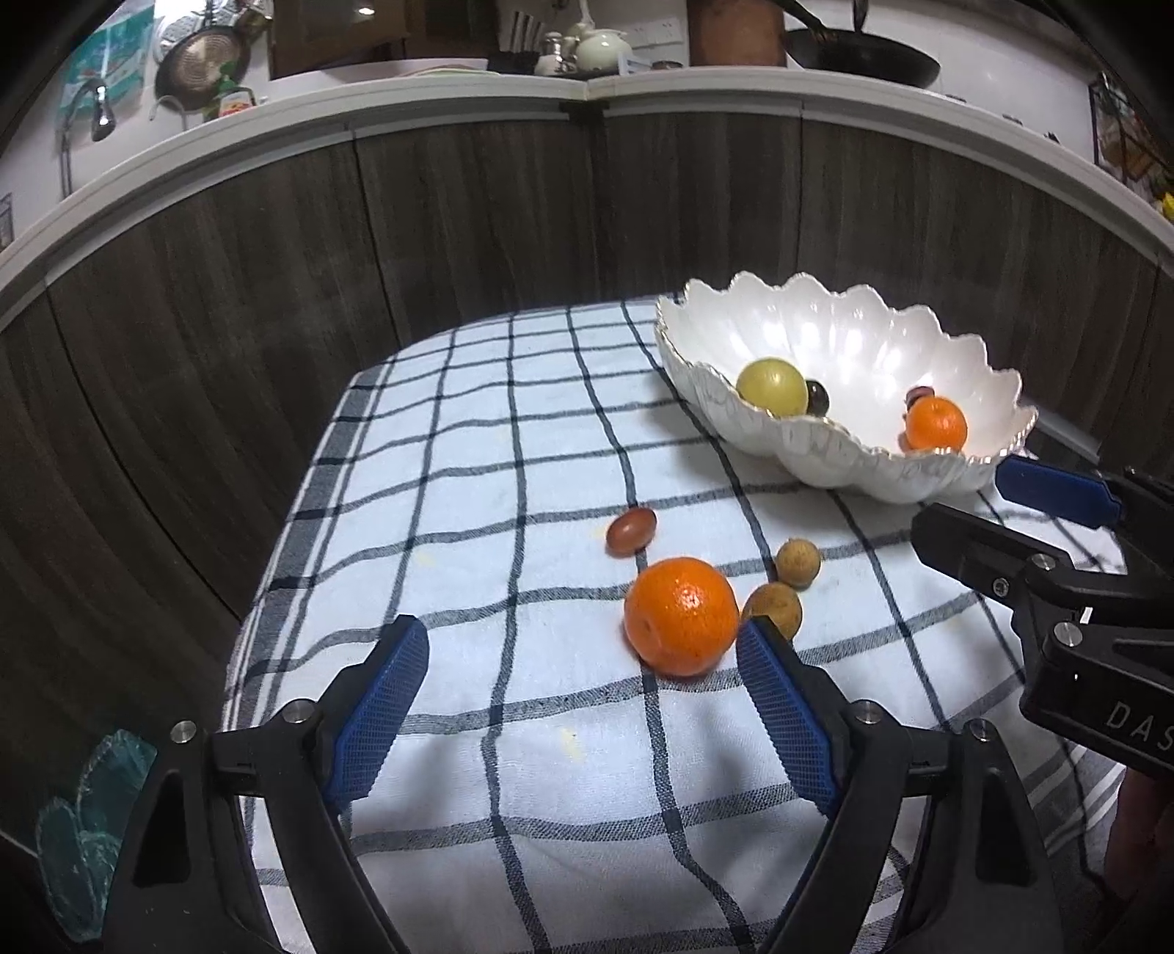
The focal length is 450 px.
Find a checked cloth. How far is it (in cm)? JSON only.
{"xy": [478, 456], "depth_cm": 28.1}
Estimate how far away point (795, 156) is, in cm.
44.6
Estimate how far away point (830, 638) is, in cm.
16.8
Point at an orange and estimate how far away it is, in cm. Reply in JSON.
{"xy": [680, 615], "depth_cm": 14.7}
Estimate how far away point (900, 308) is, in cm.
48.6
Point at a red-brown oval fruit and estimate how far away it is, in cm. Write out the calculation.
Position in the image: (632, 529)
Endpoints: (606, 551), (655, 516)
Size in pixels = sqrt((655 - 606)**2 + (551 - 516)**2) = 60 px
Physical size ~ 3.0 cm
Distance = focal length * physical size / size in pixels = 450 * 3.0 / 60 = 22.5 cm
